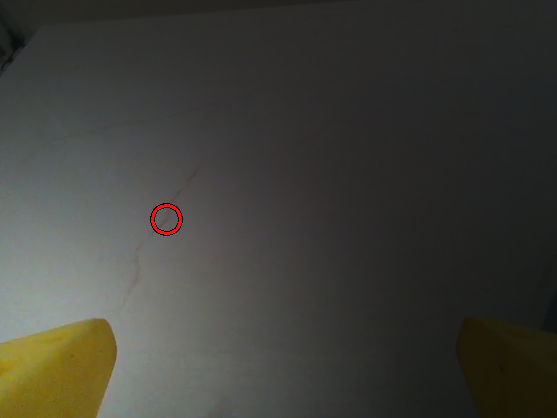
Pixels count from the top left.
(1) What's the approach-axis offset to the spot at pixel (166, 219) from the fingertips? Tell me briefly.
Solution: I'd say 11.4 centimeters.
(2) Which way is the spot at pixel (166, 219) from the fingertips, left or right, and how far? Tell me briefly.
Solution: Probably 7.0 centimeters left.
